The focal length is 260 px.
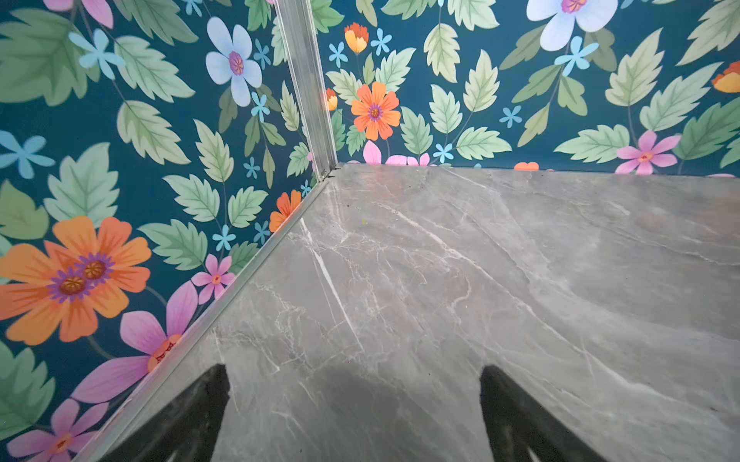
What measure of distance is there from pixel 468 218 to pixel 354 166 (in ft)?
0.735

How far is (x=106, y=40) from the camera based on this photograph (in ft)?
0.719

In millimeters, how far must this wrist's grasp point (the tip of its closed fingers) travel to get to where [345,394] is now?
106

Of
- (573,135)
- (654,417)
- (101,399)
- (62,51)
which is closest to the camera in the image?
(654,417)

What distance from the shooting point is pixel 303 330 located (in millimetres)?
228

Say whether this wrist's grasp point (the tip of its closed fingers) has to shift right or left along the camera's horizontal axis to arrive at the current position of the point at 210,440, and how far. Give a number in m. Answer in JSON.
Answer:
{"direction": "left", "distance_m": 0.038}

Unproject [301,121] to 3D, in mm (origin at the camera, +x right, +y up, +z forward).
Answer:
(-97, 191, 470)

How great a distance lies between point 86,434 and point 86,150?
0.236 m

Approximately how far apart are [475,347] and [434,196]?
206mm

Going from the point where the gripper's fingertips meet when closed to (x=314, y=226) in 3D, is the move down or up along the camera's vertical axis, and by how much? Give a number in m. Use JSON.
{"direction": "up", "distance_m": 0.059}

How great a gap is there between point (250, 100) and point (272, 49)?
0.297 ft

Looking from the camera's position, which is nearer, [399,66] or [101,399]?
[101,399]

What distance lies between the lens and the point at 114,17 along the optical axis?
22.2cm

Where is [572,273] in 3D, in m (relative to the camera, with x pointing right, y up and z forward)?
(0.195, -0.033, 0.230)

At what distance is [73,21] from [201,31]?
0.382ft

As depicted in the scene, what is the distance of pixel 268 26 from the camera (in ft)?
1.229

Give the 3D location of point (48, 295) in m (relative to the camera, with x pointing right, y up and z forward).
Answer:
(-0.242, -0.046, 0.204)

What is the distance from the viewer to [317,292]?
0.259 meters

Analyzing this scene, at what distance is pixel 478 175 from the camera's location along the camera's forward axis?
379 millimetres

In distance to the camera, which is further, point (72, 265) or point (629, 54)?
point (629, 54)

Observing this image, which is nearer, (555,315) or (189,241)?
(555,315)

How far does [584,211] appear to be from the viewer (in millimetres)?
288

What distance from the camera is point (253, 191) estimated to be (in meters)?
0.385

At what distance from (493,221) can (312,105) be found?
347 mm

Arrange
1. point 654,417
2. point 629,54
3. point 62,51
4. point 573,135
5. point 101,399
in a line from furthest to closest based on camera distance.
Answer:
point 573,135, point 629,54, point 101,399, point 62,51, point 654,417

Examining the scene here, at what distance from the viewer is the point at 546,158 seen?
0.385 m

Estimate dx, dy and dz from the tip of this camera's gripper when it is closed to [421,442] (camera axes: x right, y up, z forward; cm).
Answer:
(4.1, -6.8, 6.3)
